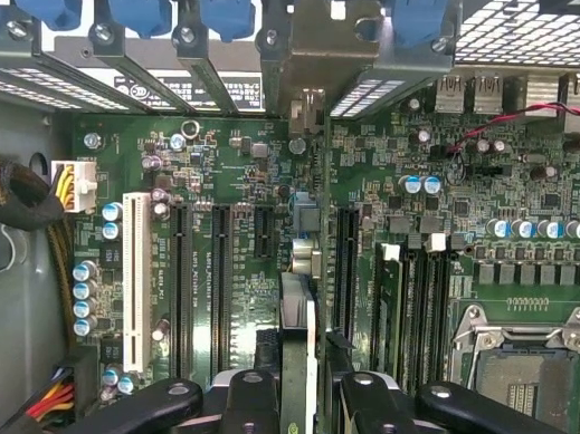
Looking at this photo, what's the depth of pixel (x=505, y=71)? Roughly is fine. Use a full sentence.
In camera coordinates, pixel (x=505, y=71) has a depth of 19 centimetres.

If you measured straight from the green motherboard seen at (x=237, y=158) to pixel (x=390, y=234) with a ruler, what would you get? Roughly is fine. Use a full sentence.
Taking depth into account, the green motherboard seen at (x=237, y=158) and pixel (x=390, y=234) are 8 centimetres apart.

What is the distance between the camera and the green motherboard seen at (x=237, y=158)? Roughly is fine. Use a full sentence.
The distance from the camera to the green motherboard seen at (x=237, y=158) is 22 centimetres.

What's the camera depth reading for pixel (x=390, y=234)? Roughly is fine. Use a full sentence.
The distance between the lens and pixel (x=390, y=234) is 22 centimetres.

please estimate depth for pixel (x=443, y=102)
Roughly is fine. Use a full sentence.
Pixel (x=443, y=102) sits 20 centimetres from the camera.

